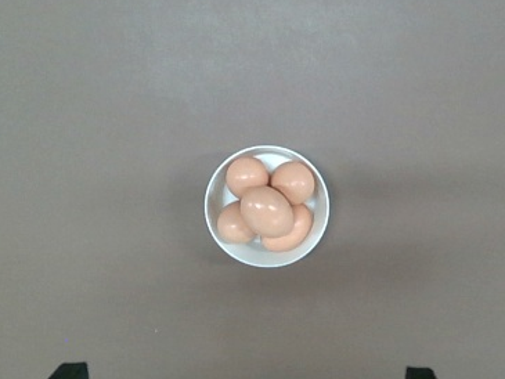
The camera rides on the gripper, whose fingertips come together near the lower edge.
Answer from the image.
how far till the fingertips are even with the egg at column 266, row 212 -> 327 mm.
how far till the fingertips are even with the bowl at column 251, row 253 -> 358 mm.
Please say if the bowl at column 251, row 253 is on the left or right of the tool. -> That's left.
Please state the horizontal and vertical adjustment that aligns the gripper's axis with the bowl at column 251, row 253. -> You'd move 21 mm to the left and 51 mm down.
